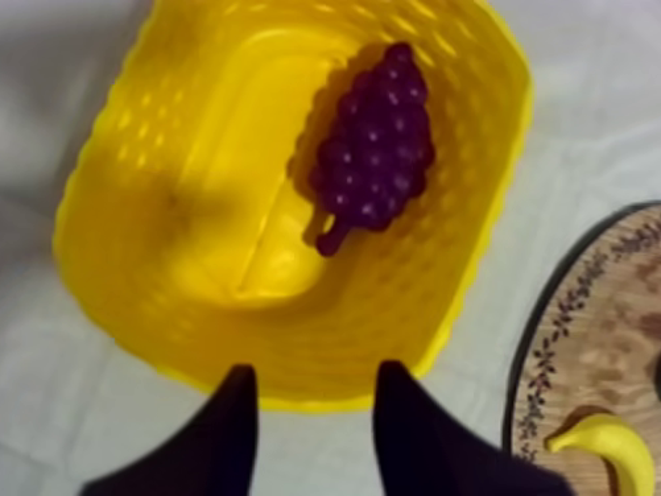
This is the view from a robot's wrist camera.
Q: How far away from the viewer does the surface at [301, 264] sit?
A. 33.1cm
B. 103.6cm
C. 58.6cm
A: A
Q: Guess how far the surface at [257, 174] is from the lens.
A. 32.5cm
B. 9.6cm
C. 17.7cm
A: A
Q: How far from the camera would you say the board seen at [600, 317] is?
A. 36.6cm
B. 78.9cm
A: A
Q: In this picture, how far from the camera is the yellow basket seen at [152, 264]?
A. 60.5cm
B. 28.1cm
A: B
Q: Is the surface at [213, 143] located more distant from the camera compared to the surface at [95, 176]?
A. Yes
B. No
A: A
